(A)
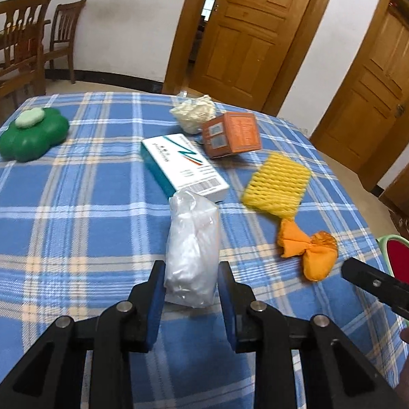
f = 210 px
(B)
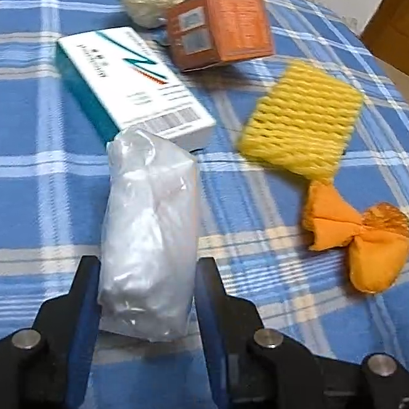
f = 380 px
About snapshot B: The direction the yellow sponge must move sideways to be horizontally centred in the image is left.
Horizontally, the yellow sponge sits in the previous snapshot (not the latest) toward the right.
